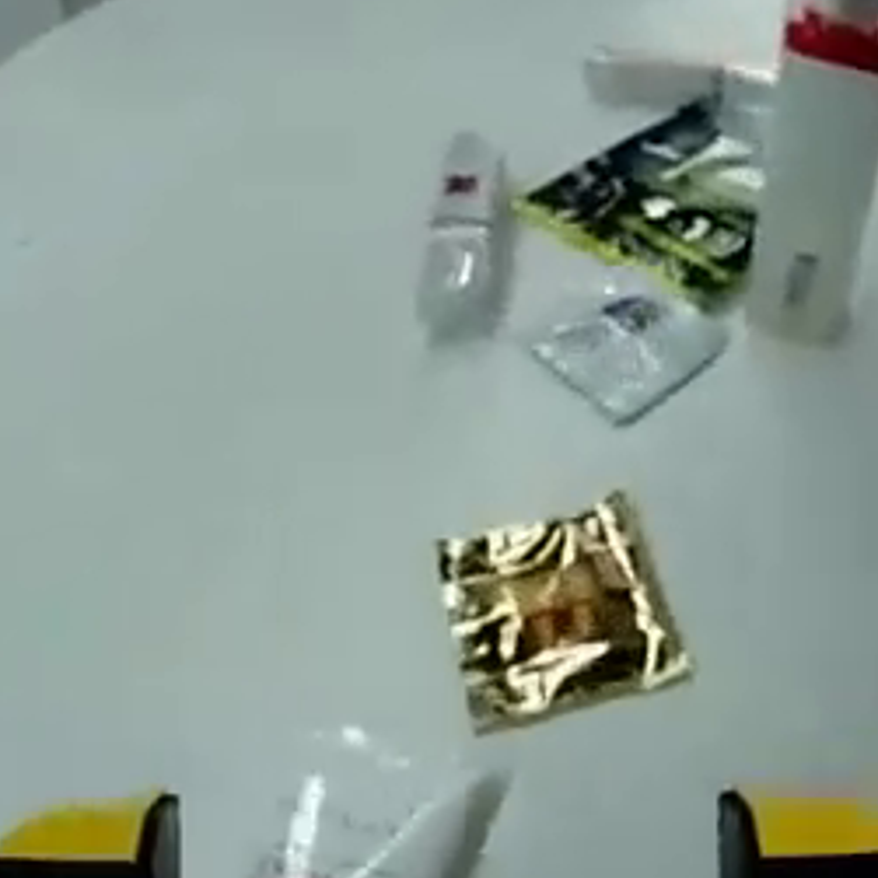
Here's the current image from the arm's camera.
Operator: If I tell someone to run a cable straight from the camera to one object, which needs less cable, the gold packet at (557, 610) or the green packet at (659, 201)?
(A) the green packet (B) the gold packet
Robot: (B) the gold packet
Operator: If this image were mirrored left-to-right, would the small bottle at (830, 96) then be to the left or right of the gold packet at (557, 610)?
(A) right (B) left
Robot: (B) left
Operator: Once the image is turned upside down by a half-turn rotation, is the small bottle at (830, 96) on the left or right of the green packet at (659, 201)?
(A) left (B) right
Robot: (A) left
Operator: Which way should the wrist camera pan, right or left, to push the green packet at (659, 201) out of the image soonest?
(A) right (B) left
Robot: (B) left
